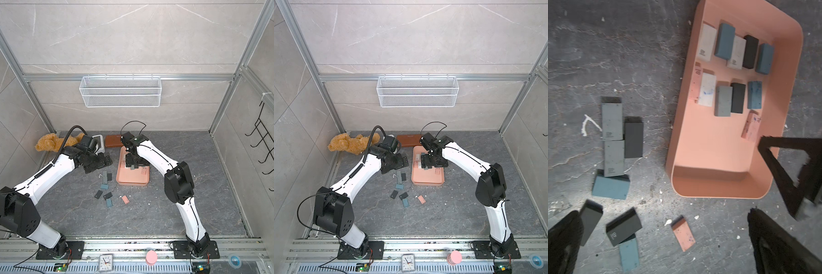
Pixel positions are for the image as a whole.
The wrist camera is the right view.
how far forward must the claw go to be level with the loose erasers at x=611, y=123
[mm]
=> 128 mm
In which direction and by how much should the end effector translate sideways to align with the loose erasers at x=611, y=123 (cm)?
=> Left by 6.8 cm
